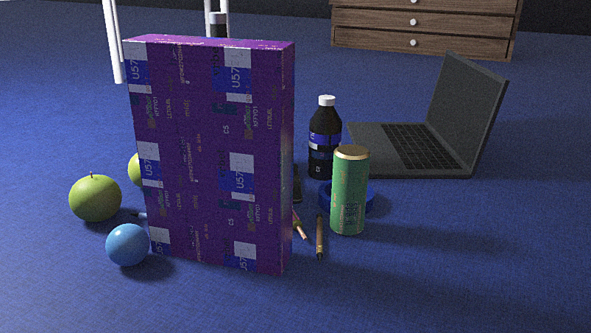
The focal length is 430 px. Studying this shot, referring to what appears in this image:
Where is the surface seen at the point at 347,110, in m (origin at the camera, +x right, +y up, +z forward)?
(0.149, 0.159, 1.241)

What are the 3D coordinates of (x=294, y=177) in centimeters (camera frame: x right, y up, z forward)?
(-0.3, -2.0, 83.0)

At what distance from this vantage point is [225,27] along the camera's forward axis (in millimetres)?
751

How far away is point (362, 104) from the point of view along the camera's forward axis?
1.29m

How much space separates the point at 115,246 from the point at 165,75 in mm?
233

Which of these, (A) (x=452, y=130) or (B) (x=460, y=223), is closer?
(B) (x=460, y=223)

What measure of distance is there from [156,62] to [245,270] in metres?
0.29

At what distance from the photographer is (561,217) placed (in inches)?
28.60

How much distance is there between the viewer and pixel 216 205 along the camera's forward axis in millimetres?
557

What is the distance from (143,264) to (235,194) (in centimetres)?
17.6

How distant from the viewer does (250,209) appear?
0.55 meters

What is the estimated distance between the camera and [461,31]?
6.174 feet

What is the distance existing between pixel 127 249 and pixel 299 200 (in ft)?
0.97

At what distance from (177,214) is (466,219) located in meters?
0.46

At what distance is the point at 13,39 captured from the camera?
2292 millimetres

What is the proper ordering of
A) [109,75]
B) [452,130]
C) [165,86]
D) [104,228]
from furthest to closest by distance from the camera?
[109,75]
[452,130]
[104,228]
[165,86]

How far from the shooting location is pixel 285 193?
21.58 inches

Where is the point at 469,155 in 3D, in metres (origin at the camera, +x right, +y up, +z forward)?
(0.344, 0.023, 0.862)

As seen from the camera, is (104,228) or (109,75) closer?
(104,228)

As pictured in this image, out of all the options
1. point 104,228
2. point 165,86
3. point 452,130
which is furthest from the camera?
point 452,130

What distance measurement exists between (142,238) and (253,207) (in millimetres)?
162

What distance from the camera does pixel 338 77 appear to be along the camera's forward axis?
5.270 feet
